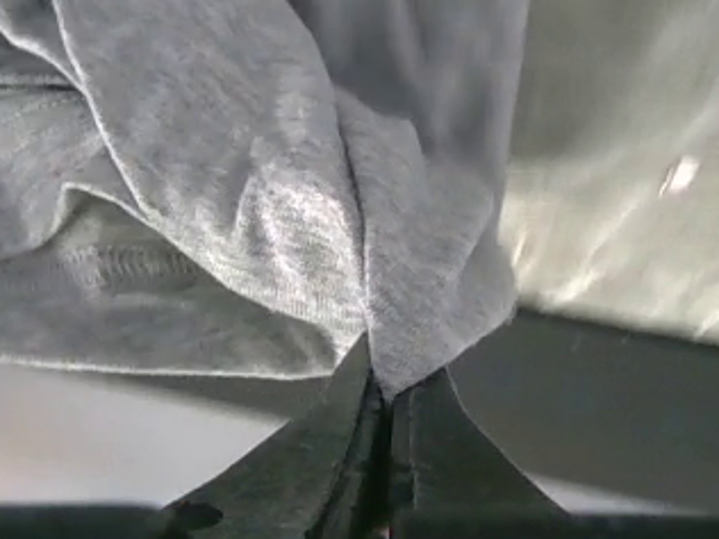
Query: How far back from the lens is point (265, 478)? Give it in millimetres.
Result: 87 mm.
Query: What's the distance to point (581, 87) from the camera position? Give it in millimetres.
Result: 248 mm.
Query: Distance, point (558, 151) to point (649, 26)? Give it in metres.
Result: 0.052 m.
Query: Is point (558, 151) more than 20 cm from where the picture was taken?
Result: Yes.
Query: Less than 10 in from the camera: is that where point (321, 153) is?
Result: Yes.
